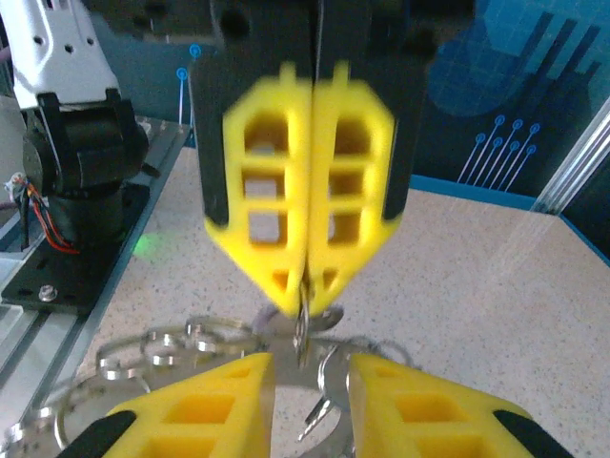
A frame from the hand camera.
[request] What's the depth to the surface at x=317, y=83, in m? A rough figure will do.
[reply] 0.08 metres
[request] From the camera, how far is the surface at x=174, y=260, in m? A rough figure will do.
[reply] 0.39 metres
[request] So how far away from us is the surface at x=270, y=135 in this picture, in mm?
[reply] 89 millimetres
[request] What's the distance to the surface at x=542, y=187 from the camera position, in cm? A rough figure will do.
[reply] 76 centimetres
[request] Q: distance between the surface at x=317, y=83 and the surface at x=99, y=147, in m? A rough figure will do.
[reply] 0.28 metres
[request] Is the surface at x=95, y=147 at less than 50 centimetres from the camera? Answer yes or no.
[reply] Yes
